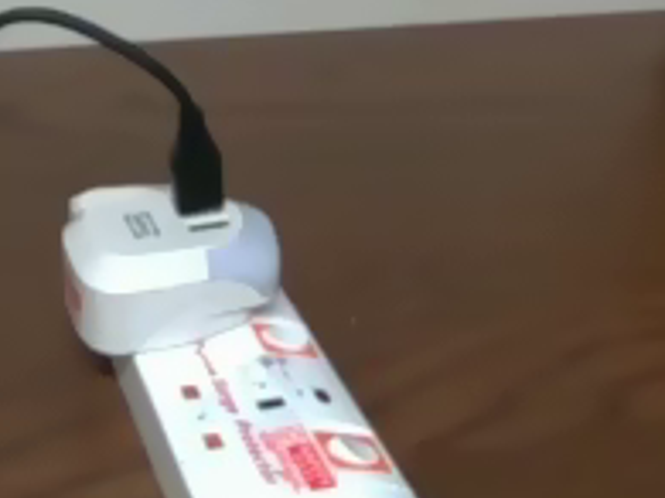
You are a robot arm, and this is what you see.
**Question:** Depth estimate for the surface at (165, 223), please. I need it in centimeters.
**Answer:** 35.3 centimeters.

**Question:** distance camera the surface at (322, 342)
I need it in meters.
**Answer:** 0.412 meters.

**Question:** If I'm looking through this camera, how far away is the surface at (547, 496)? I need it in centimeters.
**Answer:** 36.0 centimeters.

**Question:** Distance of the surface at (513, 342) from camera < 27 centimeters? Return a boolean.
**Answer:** False

